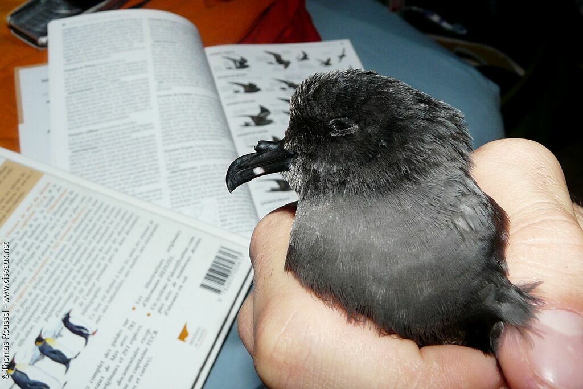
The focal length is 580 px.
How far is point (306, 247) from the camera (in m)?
0.128
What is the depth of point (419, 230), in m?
0.117
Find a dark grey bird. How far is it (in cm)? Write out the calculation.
Position in the image: (392, 212)
Edges: (296, 91), (495, 349)
Apparent size = sqrt((495 - 296)^2 + (349 - 91)^2) = 326 px
Actual size ≈ 6.8 cm
Depth = focal length * actual size / apparent size = 580 * 6.8 / 326 = 12.1 cm
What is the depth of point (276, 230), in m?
0.149
